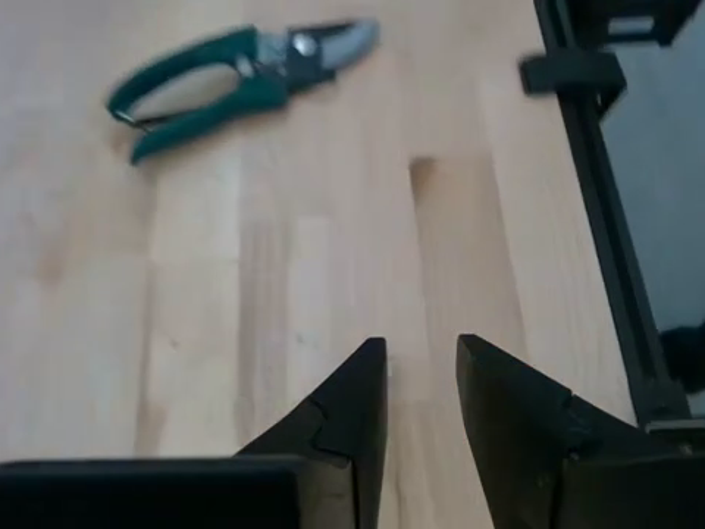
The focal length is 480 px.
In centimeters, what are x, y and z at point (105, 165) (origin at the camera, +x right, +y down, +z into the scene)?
(-14.3, -5.8, 28.2)

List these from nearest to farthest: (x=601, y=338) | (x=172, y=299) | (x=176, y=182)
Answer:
(x=601, y=338), (x=172, y=299), (x=176, y=182)

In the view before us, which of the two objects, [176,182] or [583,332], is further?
[176,182]

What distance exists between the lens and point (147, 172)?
0.28 m

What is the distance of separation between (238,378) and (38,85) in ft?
0.76

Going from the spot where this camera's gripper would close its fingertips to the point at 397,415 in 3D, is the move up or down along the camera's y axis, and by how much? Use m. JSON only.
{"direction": "down", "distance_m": 0.050}

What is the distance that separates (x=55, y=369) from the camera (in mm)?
240

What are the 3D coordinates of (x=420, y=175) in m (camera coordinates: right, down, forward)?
(0.038, -0.050, 0.265)

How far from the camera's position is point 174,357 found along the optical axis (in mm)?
238

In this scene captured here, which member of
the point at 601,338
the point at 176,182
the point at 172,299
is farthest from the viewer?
the point at 176,182

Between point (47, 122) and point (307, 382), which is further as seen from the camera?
point (47, 122)

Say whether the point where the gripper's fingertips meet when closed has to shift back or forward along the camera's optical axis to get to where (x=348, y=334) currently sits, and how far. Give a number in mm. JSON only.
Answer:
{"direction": "forward", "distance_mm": 127}

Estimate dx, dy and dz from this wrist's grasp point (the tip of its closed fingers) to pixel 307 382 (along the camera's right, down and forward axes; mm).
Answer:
(-36, 37, 120)

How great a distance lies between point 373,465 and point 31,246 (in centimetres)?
26.3

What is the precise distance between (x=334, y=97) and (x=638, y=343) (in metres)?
0.21

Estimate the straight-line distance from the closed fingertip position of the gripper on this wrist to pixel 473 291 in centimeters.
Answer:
13.8

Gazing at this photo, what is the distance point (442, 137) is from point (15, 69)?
0.28 m

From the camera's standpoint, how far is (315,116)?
0.931 ft

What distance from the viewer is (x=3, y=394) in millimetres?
237

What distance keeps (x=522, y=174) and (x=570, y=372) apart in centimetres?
10.9

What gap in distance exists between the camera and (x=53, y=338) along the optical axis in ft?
0.81

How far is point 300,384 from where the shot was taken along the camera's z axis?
0.751ft

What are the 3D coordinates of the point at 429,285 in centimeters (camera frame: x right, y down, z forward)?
(4.0, 1.1, 24.2)

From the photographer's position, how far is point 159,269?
0.26 m

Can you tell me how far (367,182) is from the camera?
0.27 meters
